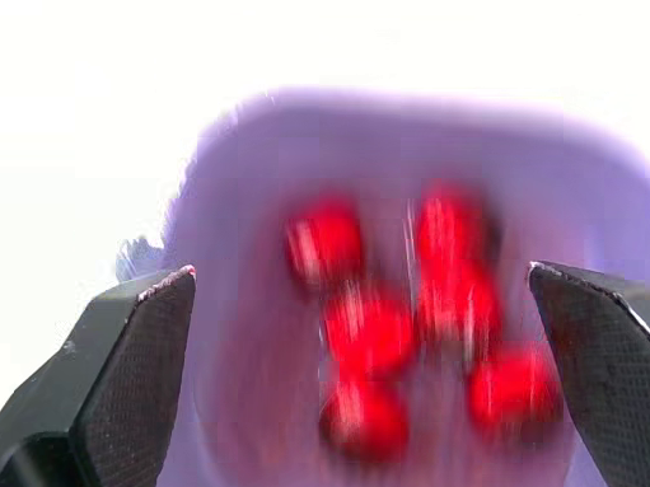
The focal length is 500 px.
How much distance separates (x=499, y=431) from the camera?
0.165 m

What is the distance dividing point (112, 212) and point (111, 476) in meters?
0.195

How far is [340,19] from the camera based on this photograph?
0.247m

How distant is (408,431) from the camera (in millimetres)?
177

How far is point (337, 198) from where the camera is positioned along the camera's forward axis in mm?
181

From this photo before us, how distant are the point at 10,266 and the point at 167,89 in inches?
4.53

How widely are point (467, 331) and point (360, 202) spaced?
0.058 meters

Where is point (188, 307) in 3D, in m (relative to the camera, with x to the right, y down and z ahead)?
(-0.027, 0.012, 0.097)

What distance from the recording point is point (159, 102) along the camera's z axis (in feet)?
0.813

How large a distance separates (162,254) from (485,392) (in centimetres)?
11.2

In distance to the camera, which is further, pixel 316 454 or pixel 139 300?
pixel 316 454

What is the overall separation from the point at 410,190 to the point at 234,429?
0.106 metres

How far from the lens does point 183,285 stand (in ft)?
0.303

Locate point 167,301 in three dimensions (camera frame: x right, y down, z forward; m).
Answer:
(-0.026, 0.010, 0.083)

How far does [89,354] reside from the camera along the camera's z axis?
0.063 meters

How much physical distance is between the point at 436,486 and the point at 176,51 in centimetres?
23.2

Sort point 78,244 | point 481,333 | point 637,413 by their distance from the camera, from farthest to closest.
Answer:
point 78,244 > point 481,333 > point 637,413

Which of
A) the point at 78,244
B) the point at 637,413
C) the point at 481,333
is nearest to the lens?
the point at 637,413

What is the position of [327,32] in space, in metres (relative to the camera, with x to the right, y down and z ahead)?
(0.001, -0.105, 0.246)

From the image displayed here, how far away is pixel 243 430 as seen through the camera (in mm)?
179

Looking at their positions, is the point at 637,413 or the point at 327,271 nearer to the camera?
the point at 637,413

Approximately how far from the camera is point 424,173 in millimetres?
174

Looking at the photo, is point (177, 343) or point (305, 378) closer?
point (177, 343)
